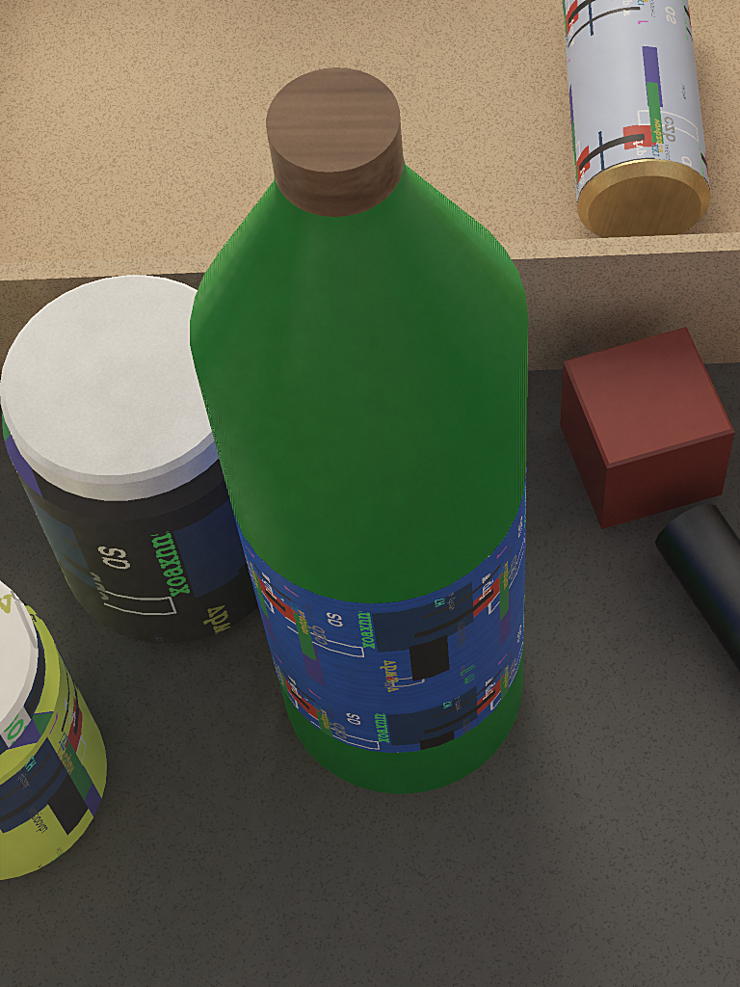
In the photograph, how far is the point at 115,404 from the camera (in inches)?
23.95

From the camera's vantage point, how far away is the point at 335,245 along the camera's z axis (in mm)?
430

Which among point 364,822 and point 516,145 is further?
point 516,145

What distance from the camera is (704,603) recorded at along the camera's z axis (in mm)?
673

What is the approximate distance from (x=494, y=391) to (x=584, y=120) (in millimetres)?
316

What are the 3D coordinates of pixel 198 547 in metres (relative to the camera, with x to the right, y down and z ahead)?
(-0.059, 0.019, 0.637)

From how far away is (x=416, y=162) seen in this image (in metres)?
0.800

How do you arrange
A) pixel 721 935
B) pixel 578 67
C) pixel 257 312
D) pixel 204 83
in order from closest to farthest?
1. pixel 257 312
2. pixel 721 935
3. pixel 578 67
4. pixel 204 83

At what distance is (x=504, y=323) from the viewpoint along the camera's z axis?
469 millimetres

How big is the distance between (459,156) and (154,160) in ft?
0.433

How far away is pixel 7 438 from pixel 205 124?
0.800 feet

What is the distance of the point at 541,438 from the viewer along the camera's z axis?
0.733 metres

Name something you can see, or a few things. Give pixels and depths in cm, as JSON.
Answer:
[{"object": "jar", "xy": [126, 460], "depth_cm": 59.8}]

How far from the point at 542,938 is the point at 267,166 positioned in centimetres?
35.3

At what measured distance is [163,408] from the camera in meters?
0.606

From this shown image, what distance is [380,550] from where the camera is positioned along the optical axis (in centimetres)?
50.2

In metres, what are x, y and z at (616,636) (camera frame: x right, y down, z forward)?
(0.091, 0.053, 0.689)
